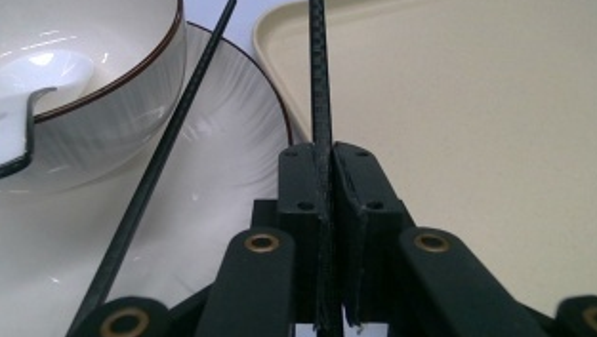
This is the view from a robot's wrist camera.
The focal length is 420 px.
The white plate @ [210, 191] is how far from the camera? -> Roughly 17.7cm from the viewpoint.
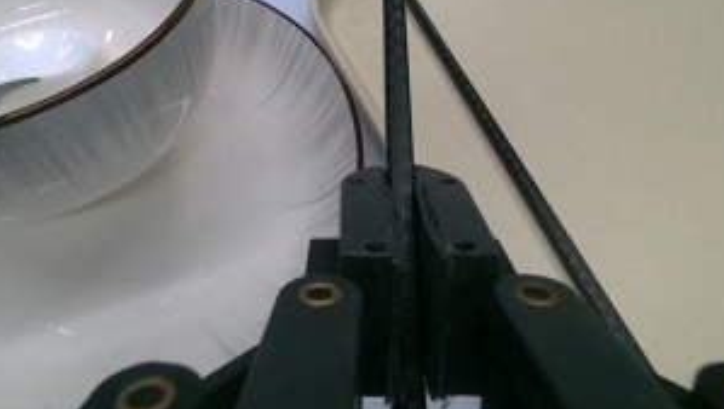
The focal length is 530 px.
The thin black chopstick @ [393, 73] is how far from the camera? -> Roughly 10.5cm from the viewpoint.
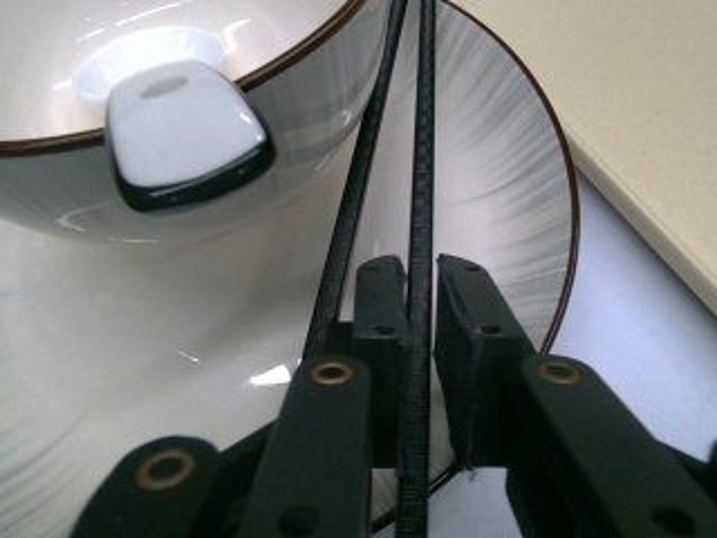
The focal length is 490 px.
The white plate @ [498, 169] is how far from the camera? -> Roughly 13.8cm from the viewpoint.
